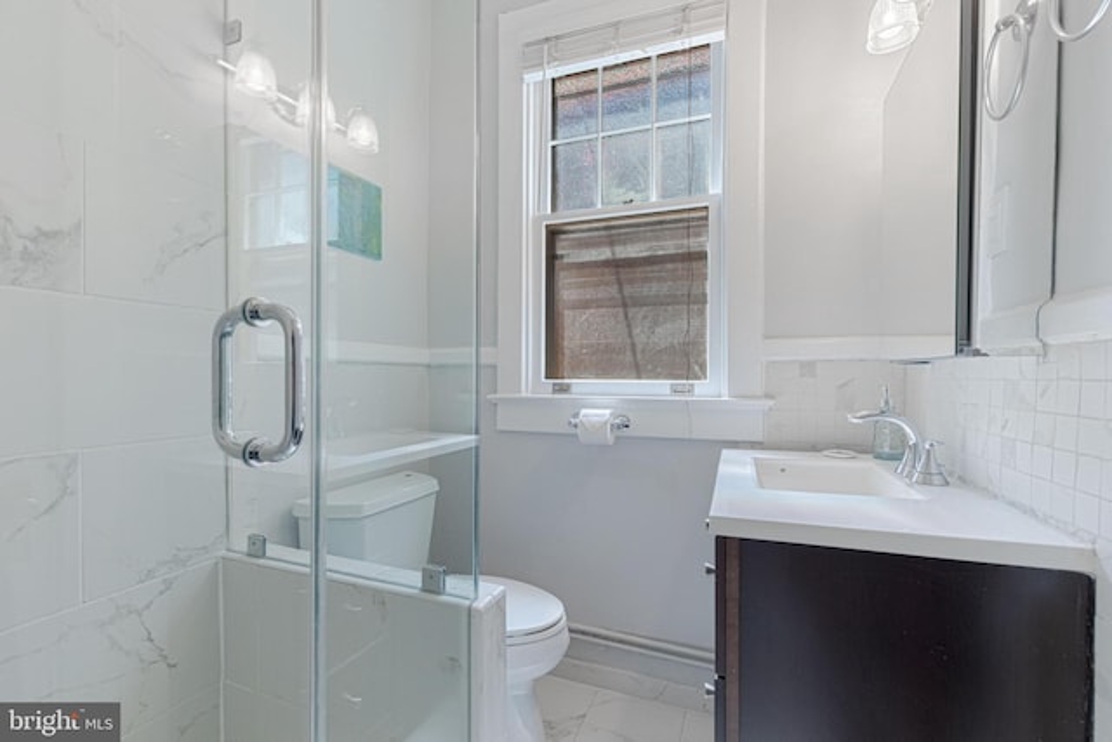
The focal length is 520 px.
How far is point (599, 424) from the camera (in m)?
1.652
